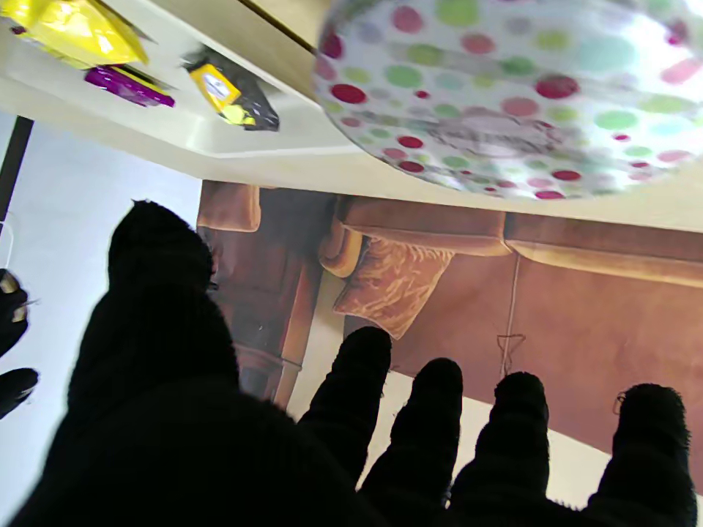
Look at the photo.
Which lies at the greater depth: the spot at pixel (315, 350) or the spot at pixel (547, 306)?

The spot at pixel (315, 350)

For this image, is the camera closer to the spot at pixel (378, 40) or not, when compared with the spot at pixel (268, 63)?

Yes

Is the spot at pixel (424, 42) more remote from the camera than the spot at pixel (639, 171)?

No

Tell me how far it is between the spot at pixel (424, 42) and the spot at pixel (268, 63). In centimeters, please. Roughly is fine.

14 cm

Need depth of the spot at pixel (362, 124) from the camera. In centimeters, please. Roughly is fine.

16 cm

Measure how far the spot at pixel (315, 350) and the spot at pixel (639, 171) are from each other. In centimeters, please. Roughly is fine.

83 cm

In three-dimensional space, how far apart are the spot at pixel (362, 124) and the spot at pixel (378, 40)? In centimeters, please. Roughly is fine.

5 cm

